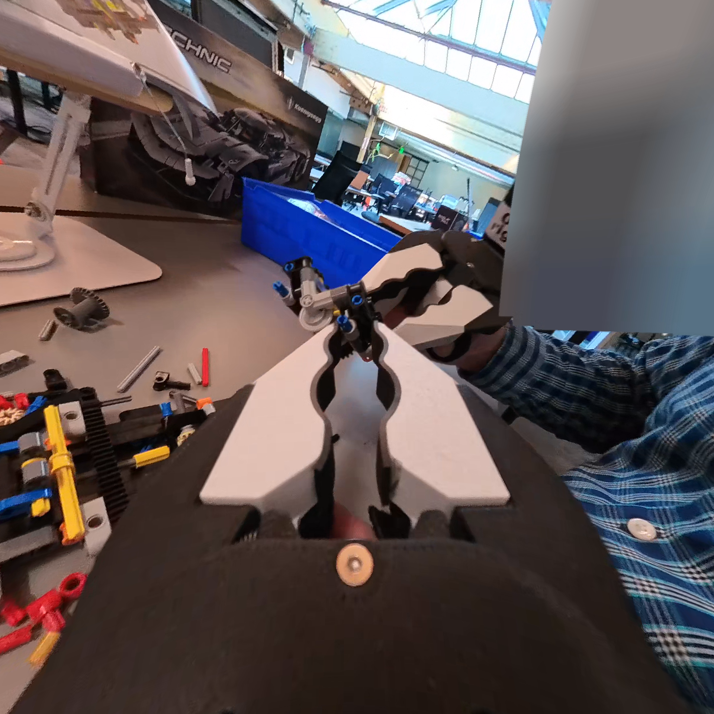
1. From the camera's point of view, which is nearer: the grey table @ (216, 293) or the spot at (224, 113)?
The grey table @ (216, 293) is nearer.
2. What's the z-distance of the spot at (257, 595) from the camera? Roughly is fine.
Approximately 5 centimeters.
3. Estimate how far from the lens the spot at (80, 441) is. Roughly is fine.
It's roughly 15 centimeters from the lens.
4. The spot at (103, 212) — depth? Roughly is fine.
Close to 42 centimeters.
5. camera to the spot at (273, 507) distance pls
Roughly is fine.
Maybe 6 centimeters.
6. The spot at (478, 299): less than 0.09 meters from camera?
no
